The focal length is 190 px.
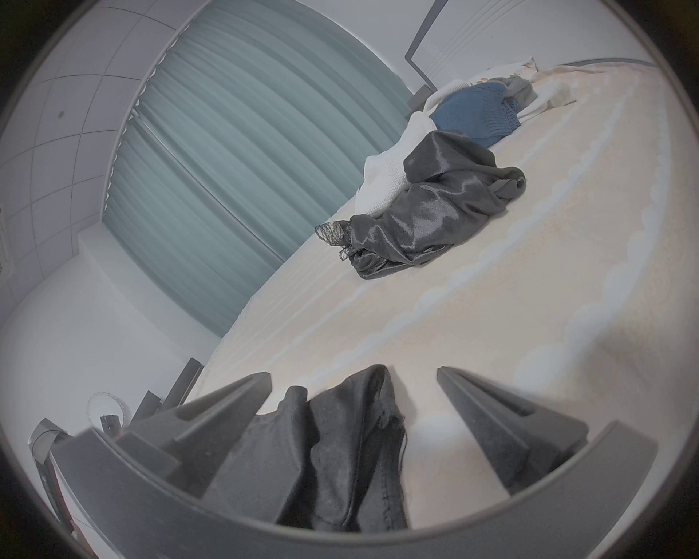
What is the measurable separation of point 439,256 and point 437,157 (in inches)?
3.42

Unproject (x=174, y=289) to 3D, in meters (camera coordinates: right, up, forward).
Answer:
(-2.091, -0.111, 1.771)

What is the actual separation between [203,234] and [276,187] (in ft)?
2.832

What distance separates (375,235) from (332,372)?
13.6 centimetres

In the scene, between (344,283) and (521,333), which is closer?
(521,333)

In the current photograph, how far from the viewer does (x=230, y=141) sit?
1.102 meters

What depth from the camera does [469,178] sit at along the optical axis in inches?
4.61

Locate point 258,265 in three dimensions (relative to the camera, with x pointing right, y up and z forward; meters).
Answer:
(-0.835, 0.129, 1.640)

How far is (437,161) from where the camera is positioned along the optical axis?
13.8cm

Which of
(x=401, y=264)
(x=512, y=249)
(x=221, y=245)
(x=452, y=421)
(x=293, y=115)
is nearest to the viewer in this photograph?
(x=452, y=421)

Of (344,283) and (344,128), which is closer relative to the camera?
(344,283)

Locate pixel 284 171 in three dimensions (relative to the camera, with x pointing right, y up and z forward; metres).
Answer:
(-0.480, 0.803, 1.252)

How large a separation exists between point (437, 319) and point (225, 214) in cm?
178.9

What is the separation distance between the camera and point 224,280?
172.2 centimetres

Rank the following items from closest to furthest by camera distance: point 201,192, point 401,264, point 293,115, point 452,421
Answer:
point 452,421 < point 401,264 < point 293,115 < point 201,192

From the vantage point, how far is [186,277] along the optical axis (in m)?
1.697

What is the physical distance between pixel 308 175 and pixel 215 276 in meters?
1.362

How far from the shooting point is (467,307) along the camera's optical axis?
0.102m

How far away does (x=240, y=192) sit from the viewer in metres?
1.307

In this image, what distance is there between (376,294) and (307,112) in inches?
59.42

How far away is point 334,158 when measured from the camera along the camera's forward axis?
1225 millimetres

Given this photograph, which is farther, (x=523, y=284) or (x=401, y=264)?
(x=401, y=264)

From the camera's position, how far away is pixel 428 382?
90 millimetres
